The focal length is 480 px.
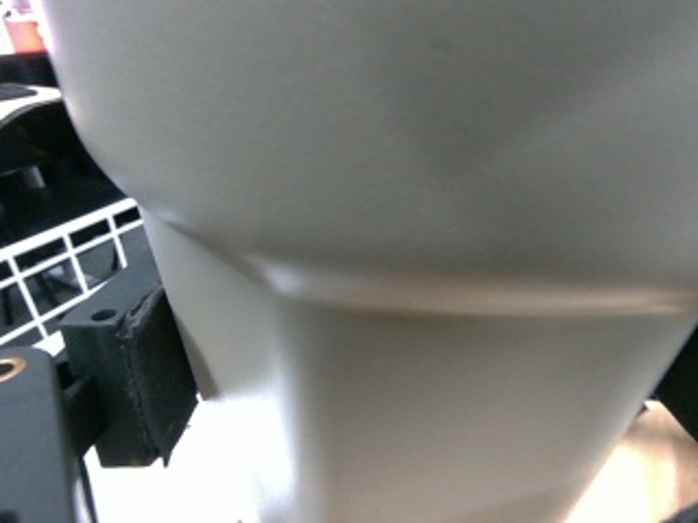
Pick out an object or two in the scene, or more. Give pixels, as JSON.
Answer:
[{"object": "tub", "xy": [435, 164]}]

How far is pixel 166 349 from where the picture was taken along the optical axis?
8.1cm

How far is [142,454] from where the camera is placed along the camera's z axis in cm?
8.1

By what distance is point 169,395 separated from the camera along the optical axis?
0.08 meters

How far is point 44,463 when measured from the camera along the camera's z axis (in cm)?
5.7

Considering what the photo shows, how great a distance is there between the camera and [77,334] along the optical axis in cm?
7.4

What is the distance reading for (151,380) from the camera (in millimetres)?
78
